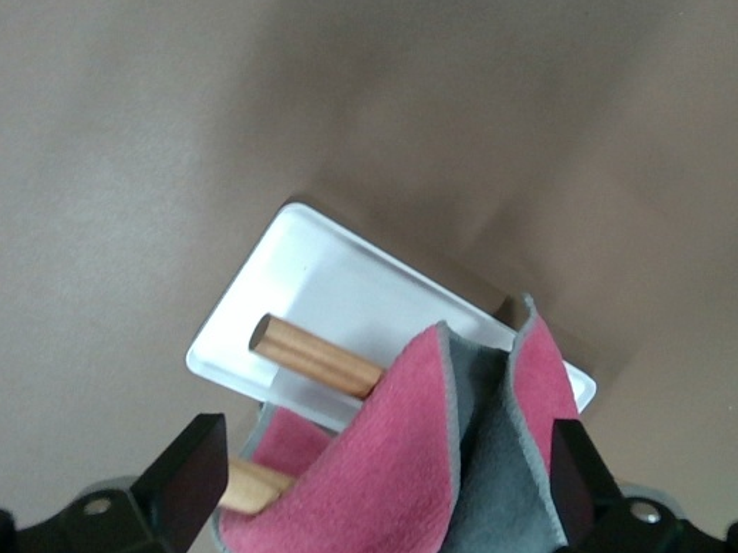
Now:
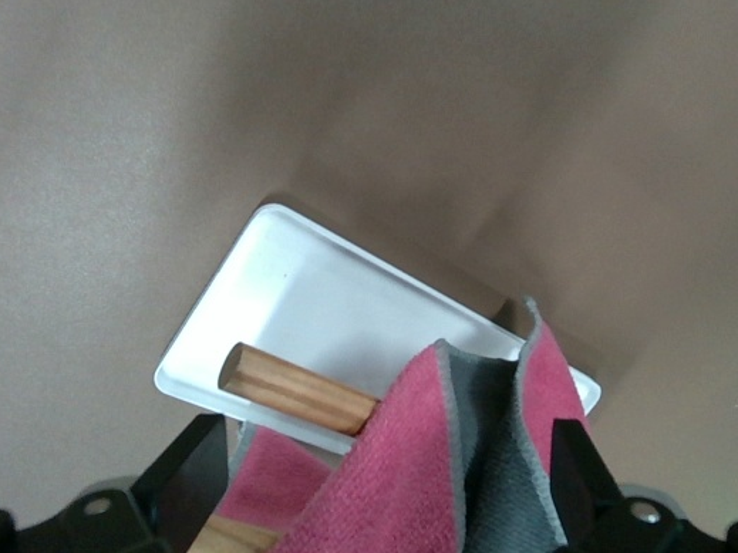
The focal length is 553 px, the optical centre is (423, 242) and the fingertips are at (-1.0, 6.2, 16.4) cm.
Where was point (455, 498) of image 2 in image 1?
[451, 456]
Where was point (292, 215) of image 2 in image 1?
[312, 213]
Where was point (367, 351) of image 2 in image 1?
[377, 339]
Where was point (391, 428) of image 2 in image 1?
[396, 392]
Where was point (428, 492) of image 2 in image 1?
[428, 450]
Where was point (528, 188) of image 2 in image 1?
[528, 195]
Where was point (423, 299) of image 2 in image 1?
[429, 294]
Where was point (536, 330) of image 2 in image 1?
[531, 320]
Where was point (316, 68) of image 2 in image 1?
[336, 84]
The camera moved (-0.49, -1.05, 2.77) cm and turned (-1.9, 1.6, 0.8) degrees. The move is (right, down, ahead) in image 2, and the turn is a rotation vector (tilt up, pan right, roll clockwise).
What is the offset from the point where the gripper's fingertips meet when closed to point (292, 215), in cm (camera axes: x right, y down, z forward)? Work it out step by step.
Match in image 1: (312, 213)
Lens distortion: small
With the camera's turn undone = (312, 213) rotated by (1.9, -1.6, -0.8) degrees = (295, 196)
Shift in y = 196 - 215 = -19 px
Pixels from centre = 196 - 242 = -46 px
Depth = (focal length · move down - pixels from centre · move ahead) / shift = (553 · (-1.05) - (-46) · 2.77) / (-19) = (-580.65 - (-127.42)) / (-19) = -453.23 / (-19) = 23.9 cm
Right of the camera = (x - centre x) · depth / focal length = (292 - 423) · 23.9 / 553 = -5.7 cm
Down from the camera = (y - centre y) · depth / focal length = (215 - 242) · 23.9 / 553 = -1.2 cm
Offset = (right, down, depth) - fingertips = (-5.7, -1.2, 23.9) - (-1.0, 6.2, 16.4) = (-4.7, -7.4, 7.5) cm
Between the fingers? no
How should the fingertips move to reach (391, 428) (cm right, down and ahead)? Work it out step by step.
Match in image 1: (396, 392)
Lens distortion: small
With the camera's turn undone = (396, 392) rotated by (1.9, -1.6, -0.8) degrees = (383, 373)
Shift in y = 373 - 428 = -55 px
Pixels from centre = 373 - 242 = 131 px
Depth = (focal length · move down - pixels from centre · move ahead) / shift = (553 · (-1.05) - 131 · 2.77) / (-55) = (-580.65 - 362.87) / (-55) = -943.52 / (-55) = 17.2 cm
Right of the camera = (x - centre x) · depth / focal length = (391 - 423) · 17.2 / 553 = -1.0 cm
Down from the camera = (y - centre y) · depth / focal length = (428 - 242) · 17.2 / 553 = 5.8 cm
Offset = (right, down, depth) - fingertips = (-1.0, 5.8, 17.2) - (-1.0, 6.2, 16.4) = (0.0, -0.4, 0.8) cm
Between the fingers? maybe
